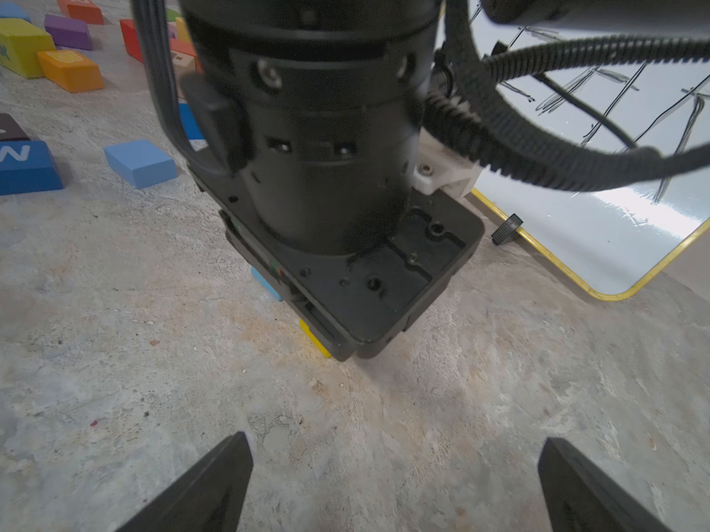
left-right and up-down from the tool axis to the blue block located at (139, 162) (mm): left: 184, up: 60
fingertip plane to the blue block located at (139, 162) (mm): 167
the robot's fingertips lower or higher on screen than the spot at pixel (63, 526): higher
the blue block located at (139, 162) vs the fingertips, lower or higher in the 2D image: higher
